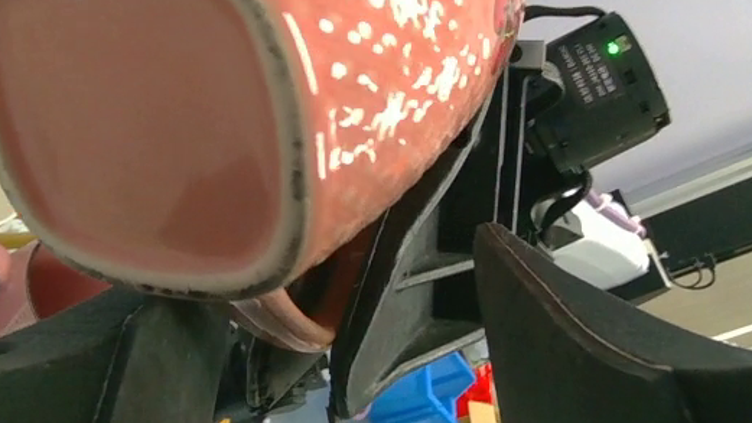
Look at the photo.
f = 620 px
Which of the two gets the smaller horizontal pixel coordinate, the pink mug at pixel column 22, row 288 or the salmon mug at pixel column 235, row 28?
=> the pink mug
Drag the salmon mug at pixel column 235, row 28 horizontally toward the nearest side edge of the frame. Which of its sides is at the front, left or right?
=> left
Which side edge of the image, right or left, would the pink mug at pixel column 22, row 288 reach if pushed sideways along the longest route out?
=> right
